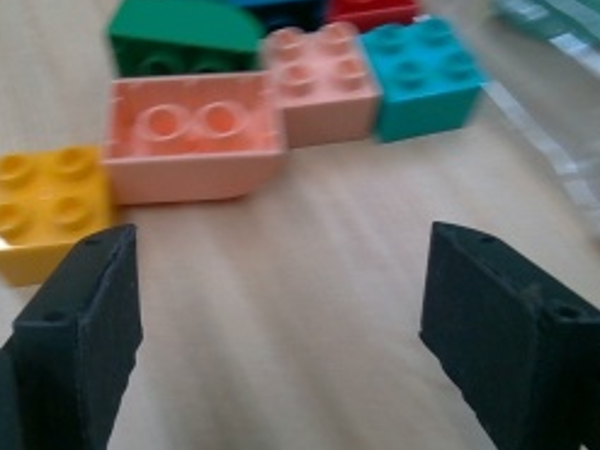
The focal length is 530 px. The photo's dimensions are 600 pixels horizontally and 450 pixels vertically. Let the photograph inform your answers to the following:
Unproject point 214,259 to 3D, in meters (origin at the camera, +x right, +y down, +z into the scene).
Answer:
(-0.025, 0.010, 0.149)

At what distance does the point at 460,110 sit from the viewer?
173mm

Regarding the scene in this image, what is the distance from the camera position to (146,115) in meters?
0.145

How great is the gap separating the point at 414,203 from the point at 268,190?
1.74 inches

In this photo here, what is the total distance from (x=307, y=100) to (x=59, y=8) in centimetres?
12.0

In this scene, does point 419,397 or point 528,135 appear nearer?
point 419,397

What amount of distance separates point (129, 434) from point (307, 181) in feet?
0.289

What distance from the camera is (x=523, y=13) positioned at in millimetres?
205

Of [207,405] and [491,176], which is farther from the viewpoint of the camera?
[491,176]

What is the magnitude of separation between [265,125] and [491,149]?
0.077 metres

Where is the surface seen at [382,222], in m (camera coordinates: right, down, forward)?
(0.024, -0.001, 0.160)

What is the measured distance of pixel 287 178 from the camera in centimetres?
16.6

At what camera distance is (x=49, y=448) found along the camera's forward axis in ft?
0.216

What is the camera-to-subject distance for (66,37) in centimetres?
19.3

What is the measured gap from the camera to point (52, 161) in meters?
0.136

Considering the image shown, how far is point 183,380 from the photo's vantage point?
0.130 metres

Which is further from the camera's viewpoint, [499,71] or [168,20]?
[499,71]

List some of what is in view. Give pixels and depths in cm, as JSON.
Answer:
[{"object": "pink brick", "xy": [195, 137], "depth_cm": 14.7}, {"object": "yellow brick", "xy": [44, 210], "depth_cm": 13.1}]
